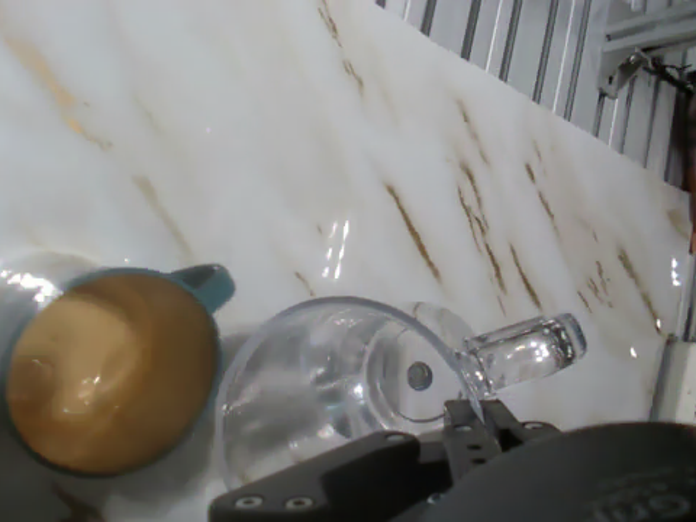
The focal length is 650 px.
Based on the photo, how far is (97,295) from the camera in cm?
34.3

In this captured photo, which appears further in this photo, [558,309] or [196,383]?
[558,309]

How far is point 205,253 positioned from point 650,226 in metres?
0.493

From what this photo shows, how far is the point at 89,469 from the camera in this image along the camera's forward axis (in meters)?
0.257

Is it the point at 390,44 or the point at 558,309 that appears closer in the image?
the point at 390,44

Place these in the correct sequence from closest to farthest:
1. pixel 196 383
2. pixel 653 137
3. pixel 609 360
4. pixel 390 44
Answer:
pixel 196 383 < pixel 390 44 < pixel 609 360 < pixel 653 137

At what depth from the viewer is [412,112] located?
48.1 cm

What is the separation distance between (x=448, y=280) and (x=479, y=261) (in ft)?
0.121

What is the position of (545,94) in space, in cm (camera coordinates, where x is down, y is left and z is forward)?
(-14.7, -17.5, 57.7)

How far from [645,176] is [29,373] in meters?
0.594

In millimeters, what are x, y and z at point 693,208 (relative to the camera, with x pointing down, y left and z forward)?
(-59, -383, 719)

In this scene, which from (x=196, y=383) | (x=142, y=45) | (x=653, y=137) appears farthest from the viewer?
(x=653, y=137)

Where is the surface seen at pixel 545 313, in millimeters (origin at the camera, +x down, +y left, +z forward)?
(47, -175, 577)

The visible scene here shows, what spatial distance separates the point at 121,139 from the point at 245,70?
0.089 m

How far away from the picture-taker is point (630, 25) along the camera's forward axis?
61.4 cm

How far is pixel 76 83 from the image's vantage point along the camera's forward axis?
34.5 cm

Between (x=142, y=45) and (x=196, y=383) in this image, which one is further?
(x=142, y=45)

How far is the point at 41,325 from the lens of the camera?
0.334 m

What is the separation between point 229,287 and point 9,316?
0.297 feet

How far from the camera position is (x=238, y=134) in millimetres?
399

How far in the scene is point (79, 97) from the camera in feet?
1.134

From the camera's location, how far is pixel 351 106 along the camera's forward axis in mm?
449

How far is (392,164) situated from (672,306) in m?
0.415
